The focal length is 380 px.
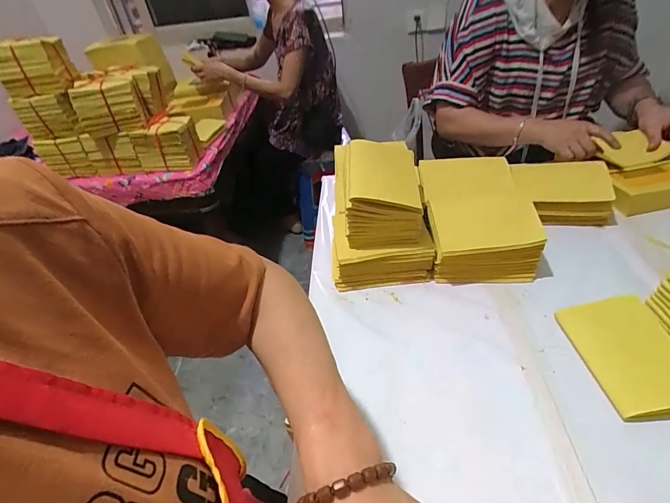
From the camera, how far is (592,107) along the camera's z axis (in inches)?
40.72

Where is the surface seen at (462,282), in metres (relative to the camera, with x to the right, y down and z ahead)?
(0.219, 0.052, 0.651)

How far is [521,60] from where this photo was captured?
3.043 ft

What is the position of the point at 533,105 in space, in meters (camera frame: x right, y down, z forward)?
(0.505, -0.373, 0.967)

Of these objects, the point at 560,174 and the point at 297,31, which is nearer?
the point at 560,174

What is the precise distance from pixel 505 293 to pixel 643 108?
64.6 cm

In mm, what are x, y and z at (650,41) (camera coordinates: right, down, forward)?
(861, -573, 1036)

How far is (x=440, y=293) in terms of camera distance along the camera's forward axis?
637 millimetres

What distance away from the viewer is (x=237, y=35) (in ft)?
6.567

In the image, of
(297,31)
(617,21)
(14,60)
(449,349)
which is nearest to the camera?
(449,349)

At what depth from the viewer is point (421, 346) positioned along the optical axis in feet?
1.878

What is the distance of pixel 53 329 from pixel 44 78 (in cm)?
132.3

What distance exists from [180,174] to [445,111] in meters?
0.845

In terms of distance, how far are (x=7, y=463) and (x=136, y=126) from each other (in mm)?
1235

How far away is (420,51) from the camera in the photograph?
2160mm

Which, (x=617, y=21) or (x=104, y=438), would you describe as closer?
(x=104, y=438)

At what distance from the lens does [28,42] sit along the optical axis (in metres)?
1.083

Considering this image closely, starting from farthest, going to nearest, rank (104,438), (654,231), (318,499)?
(654,231), (318,499), (104,438)

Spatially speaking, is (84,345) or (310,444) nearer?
(84,345)

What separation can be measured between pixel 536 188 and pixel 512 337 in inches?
12.87

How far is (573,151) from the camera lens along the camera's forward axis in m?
0.803

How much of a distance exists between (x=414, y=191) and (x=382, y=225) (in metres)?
0.144

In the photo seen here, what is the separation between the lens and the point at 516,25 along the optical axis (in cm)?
89.8
